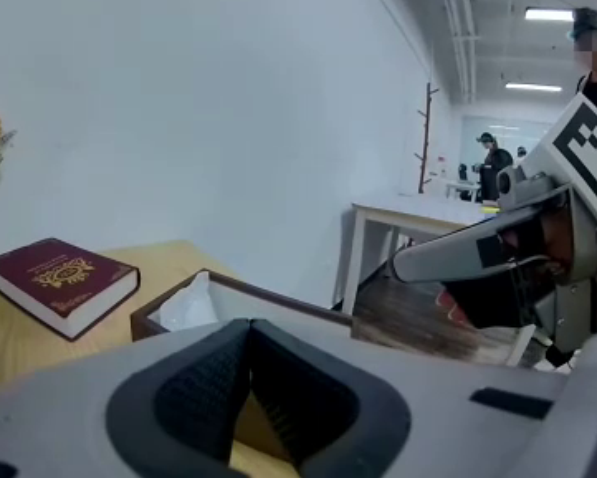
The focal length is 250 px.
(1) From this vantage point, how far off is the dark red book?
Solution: ~25.5 centimetres
